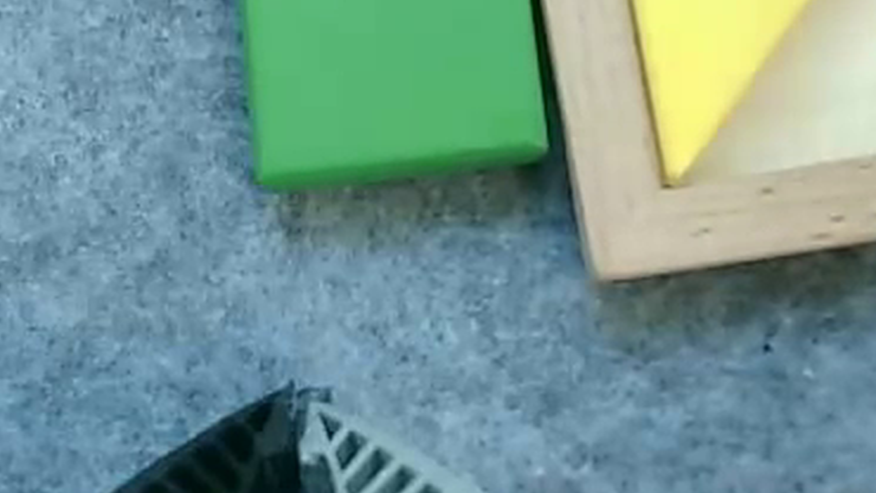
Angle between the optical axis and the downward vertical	6 deg
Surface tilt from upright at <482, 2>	88 deg
